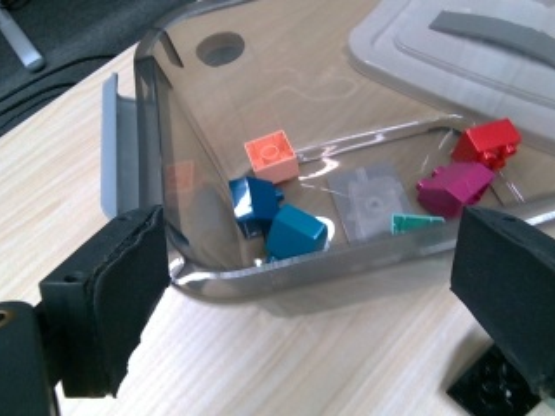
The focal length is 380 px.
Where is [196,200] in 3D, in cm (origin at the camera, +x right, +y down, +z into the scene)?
(-4.0, -0.4, 19.0)

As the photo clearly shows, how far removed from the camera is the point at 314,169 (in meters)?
0.291

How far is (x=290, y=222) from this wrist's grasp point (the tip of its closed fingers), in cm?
12.2

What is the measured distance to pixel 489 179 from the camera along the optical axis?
0.233m

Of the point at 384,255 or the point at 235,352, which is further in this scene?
the point at 235,352

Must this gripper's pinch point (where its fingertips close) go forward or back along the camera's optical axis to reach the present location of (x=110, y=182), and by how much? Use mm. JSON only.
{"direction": "forward", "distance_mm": 38}

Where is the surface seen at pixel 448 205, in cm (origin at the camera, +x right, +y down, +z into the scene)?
(10.9, -0.2, 23.9)

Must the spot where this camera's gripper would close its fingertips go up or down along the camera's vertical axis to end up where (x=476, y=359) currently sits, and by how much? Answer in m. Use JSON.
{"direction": "down", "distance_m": 0.074}

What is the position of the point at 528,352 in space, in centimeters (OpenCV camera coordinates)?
(4.9, 2.8, 7.2)

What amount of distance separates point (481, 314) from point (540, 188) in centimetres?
22.8

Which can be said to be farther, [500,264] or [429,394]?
[429,394]

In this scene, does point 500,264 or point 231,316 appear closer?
point 500,264

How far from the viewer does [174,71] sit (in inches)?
8.02

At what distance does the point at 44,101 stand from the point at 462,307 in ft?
4.841

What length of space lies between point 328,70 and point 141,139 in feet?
0.747

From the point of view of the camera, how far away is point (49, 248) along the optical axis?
29.2 centimetres

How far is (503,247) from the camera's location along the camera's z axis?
79 mm

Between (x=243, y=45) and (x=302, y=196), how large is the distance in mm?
113

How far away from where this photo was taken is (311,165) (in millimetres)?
293

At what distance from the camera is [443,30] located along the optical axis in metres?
0.335

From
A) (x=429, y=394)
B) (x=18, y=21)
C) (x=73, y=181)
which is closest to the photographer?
(x=429, y=394)

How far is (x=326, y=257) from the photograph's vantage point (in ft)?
0.406

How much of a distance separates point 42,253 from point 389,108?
11.82 inches

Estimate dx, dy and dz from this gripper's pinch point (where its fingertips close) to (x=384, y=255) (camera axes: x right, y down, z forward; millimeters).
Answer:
(25, 8, 9)

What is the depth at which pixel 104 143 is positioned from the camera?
16.2cm

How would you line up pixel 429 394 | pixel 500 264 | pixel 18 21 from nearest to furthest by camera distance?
pixel 500 264, pixel 429 394, pixel 18 21

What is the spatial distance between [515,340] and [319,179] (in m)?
0.217
